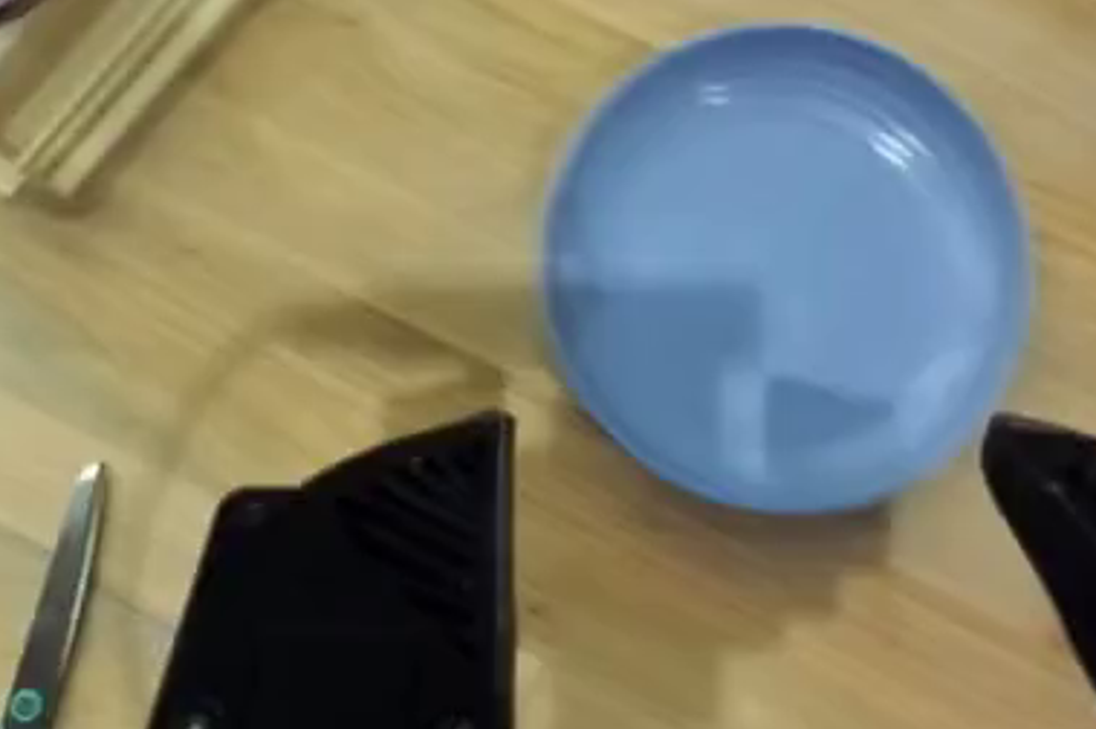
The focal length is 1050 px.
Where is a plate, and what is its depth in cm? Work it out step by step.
Pixel: (788, 264)
Edge pixels: (542, 269), (1028, 269)
Span in the image = 1028 − 542 = 486 px
Physical span ≈ 18.0 cm
Depth = focal length × physical span / span in the image = 1050 × 18.0 / 486 = 38.9 cm
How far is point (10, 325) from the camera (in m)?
0.42
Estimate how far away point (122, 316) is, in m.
0.42
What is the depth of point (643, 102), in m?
0.41
